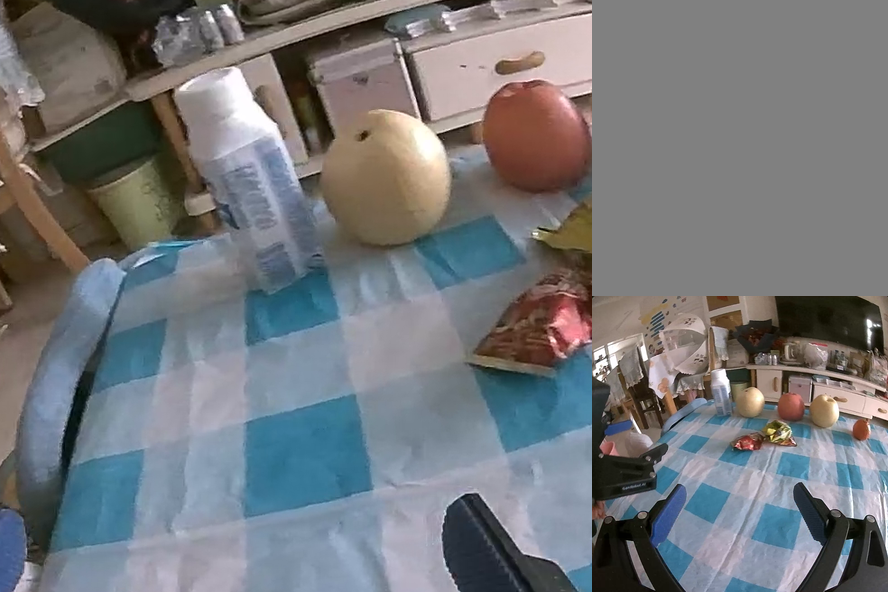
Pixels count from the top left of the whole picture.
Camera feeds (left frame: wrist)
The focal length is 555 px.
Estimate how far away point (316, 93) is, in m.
1.209
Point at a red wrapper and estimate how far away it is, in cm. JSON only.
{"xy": [549, 320], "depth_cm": 20.1}
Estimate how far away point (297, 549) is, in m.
0.206
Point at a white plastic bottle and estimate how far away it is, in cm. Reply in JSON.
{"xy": [251, 180], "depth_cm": 29.2}
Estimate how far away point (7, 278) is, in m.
1.749
